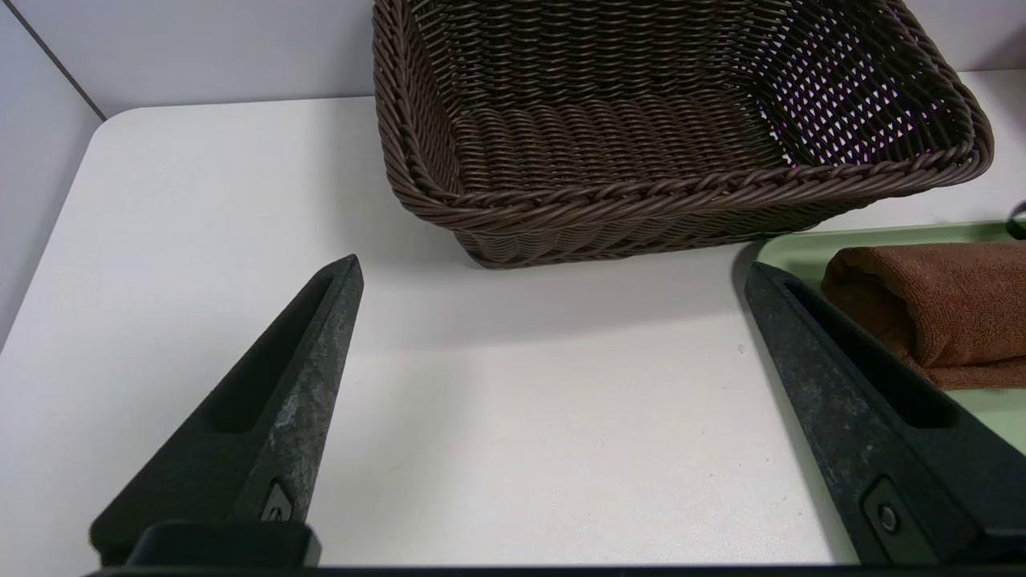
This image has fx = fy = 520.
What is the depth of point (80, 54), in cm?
33.9
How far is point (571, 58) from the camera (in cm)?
35.7
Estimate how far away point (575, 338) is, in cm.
29.4
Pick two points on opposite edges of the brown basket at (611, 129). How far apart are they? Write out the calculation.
Actual size ≈ 29.1 cm
Edges: (381, 133), (991, 133)
Apparent size = 991 - 381 = 610 px
